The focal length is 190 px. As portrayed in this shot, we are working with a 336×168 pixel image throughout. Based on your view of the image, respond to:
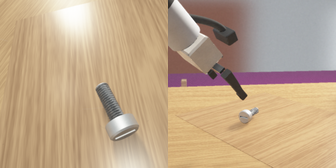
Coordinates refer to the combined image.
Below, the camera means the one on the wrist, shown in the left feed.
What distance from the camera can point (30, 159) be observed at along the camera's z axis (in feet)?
0.656

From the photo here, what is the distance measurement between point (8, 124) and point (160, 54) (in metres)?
0.204

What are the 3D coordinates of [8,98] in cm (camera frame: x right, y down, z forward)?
(-9.9, 1.9, 24.8)

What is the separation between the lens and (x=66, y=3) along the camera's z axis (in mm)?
324

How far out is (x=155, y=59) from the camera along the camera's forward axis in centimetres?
22.4

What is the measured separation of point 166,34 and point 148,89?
8.5 cm

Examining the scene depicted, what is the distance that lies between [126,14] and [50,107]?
175 millimetres

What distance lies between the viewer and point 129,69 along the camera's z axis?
0.226 meters

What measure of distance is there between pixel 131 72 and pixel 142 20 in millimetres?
91

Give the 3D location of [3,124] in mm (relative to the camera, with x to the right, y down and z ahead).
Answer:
(-98, 50, 230)

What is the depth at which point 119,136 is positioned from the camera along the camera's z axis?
0.176 m

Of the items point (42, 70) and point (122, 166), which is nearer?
point (122, 166)

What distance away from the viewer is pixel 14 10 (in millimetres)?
348

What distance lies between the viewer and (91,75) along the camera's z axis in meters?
0.235

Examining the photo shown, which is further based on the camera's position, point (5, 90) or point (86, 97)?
point (5, 90)

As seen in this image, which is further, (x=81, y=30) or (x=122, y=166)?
(x=81, y=30)

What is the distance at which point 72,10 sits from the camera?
30.9cm
